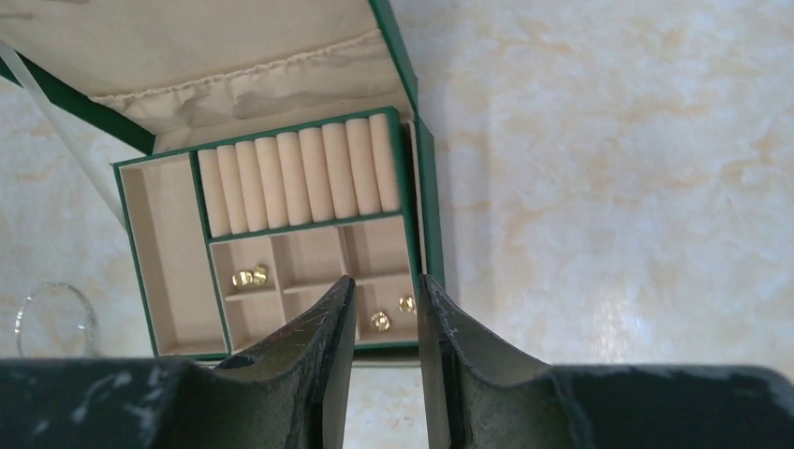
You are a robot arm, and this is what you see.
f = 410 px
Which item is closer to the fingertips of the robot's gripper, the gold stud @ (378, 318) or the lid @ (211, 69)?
the gold stud
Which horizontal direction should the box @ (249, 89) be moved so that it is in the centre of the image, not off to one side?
right
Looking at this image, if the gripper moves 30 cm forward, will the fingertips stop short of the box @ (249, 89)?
nope
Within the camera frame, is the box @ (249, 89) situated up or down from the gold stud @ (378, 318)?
up
